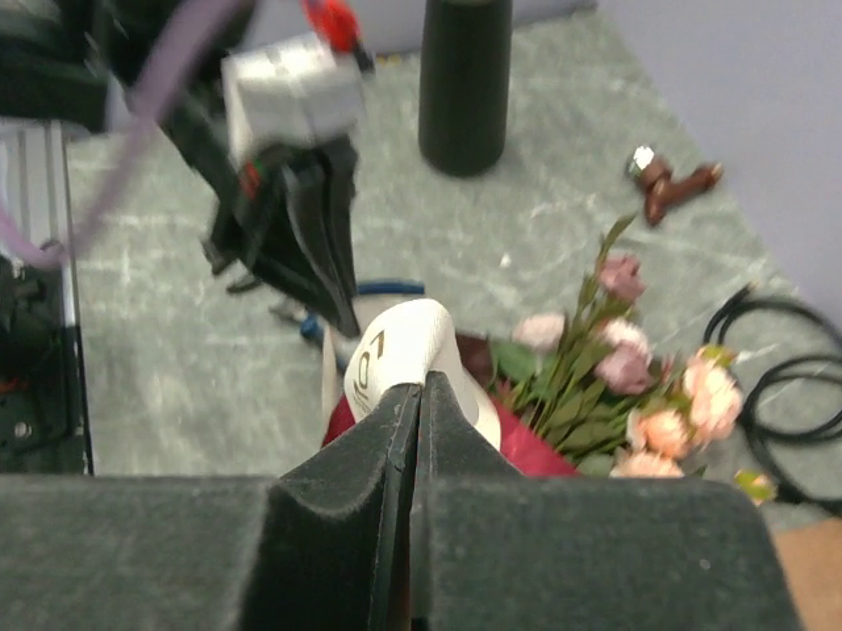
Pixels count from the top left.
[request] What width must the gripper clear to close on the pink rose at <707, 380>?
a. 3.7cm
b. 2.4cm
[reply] a
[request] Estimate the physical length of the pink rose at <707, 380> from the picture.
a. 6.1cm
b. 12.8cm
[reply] a
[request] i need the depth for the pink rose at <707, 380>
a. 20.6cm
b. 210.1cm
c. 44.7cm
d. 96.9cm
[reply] c
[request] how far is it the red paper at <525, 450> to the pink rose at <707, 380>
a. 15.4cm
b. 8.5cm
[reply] a
